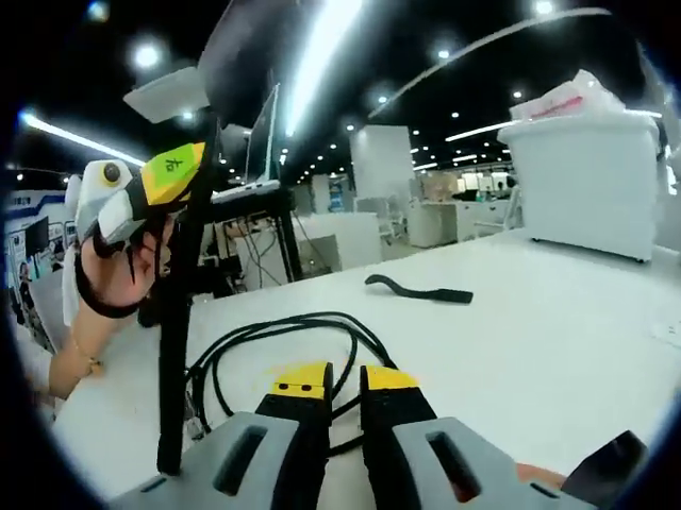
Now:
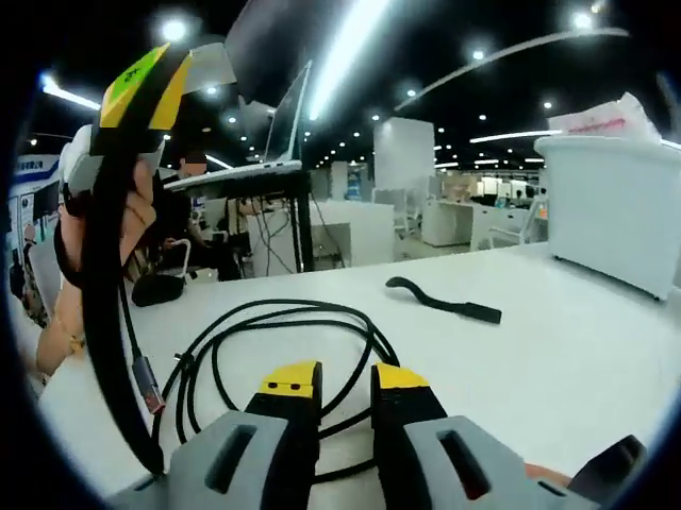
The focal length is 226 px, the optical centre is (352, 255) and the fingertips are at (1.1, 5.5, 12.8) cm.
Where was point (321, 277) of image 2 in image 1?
[307, 286]
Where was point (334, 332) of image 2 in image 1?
[324, 334]
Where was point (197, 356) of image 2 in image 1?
[203, 368]
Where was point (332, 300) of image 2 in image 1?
[317, 304]
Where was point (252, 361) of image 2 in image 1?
[250, 366]
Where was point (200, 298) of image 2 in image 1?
[200, 314]
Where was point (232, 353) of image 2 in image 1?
[231, 364]
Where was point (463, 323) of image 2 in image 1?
[436, 308]
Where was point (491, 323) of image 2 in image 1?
[462, 304]
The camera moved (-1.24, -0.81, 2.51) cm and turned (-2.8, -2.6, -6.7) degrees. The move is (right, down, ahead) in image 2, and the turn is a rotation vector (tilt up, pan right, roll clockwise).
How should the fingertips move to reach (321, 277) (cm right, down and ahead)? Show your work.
Same point in image 1: (307, 286)
Lens distortion: small
Without the rotation = (307, 286) rotated by (2.8, 2.6, 6.7) degrees = (315, 270)
Parallax in y = 270 - 277 = -7 px, too small to triangulate
Estimated depth: about 33.3 cm
Right of the camera: about -4.6 cm
Down from the camera: about 3.4 cm
Offset = (right, down, depth) - fingertips = (-4.6, 3.4, 33.3) - (1.1, 5.5, 12.8) = (-5.7, -2.1, 20.5) cm
If I closed now, would that point be between the fingertips? no
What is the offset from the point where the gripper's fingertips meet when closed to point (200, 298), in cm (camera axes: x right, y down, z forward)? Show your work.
Same point in image 1: (200, 314)
Lens distortion: too large to triangulate
Estimated depth: about 25.5 cm
Right of the camera: about -20.9 cm
Down from the camera: about 5.9 cm
Offset = (right, down, depth) - fingertips = (-20.9, 5.9, 25.5) - (1.1, 5.5, 12.8) = (-22.0, 0.4, 12.7) cm
If I closed now, would that point be between the fingertips? no
